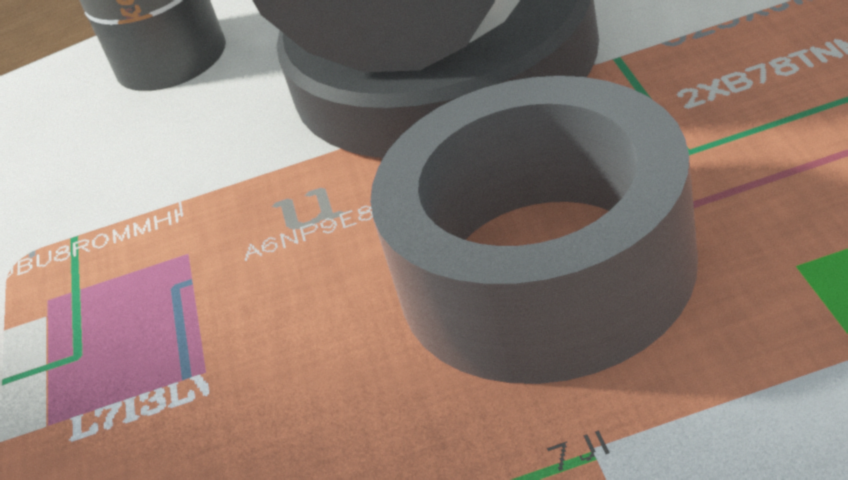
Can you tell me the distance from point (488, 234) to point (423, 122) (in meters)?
0.05

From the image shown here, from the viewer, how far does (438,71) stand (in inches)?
19.35

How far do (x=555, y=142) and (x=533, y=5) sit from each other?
0.09 metres

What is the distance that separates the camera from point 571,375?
0.40 metres

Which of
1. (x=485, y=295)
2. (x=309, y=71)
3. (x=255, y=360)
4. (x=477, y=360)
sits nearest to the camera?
(x=485, y=295)

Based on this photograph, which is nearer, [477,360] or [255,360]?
[477,360]

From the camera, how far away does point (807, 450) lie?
361mm

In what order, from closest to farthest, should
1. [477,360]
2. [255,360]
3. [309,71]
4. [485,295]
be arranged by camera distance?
[485,295], [477,360], [255,360], [309,71]

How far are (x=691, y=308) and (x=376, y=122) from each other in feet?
0.51

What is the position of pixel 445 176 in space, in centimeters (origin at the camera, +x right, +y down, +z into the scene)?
(0.8, -2.3, 44.1)

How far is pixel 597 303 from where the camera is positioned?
1.249ft

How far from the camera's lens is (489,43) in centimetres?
49.9

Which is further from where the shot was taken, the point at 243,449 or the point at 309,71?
the point at 309,71

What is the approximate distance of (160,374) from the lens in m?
0.45

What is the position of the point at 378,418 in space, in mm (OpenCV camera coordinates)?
(-15, 61, 406)

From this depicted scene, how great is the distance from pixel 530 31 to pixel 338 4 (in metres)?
0.08

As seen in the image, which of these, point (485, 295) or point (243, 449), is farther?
point (243, 449)

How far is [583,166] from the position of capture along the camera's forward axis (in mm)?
451

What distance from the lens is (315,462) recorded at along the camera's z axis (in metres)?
0.40

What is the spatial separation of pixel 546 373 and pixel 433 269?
2.11 inches

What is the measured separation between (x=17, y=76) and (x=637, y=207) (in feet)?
1.28

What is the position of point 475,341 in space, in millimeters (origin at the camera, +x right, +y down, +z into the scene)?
(17, 34, 396)

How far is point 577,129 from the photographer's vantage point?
44.0cm
